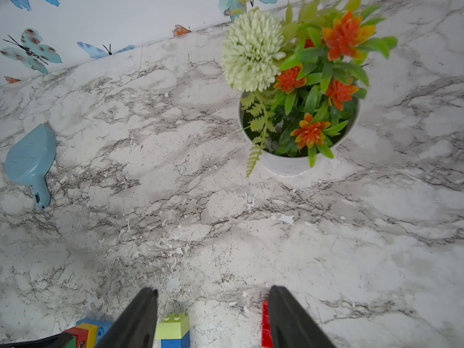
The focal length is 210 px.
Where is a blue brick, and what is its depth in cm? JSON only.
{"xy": [173, 347], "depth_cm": 28.1}
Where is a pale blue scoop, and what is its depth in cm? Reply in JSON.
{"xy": [30, 156], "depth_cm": 48.2}
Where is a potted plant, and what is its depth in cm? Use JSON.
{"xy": [292, 62], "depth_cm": 16.4}
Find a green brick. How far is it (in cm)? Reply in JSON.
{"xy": [172, 329], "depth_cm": 28.9}
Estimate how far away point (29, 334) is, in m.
0.39
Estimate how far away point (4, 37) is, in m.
0.49
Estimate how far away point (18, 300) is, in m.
0.42
